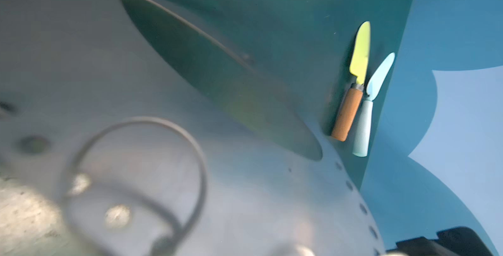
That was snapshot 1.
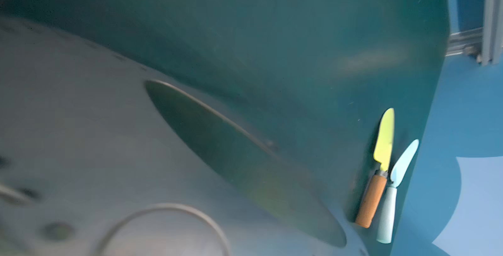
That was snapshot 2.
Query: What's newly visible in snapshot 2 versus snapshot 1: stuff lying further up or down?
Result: Up.
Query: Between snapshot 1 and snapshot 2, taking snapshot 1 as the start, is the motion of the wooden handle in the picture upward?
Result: No.
